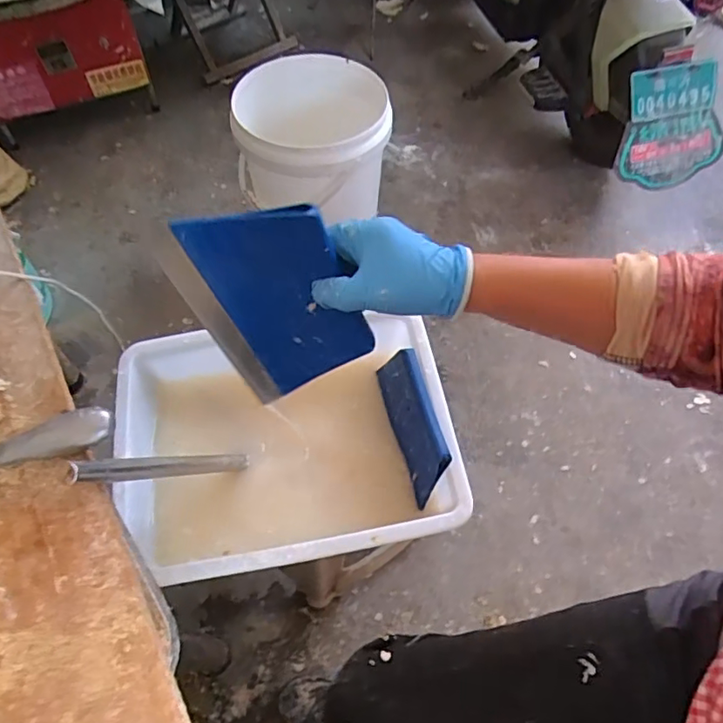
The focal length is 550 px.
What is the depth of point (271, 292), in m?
0.43
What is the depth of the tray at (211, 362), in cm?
62.0
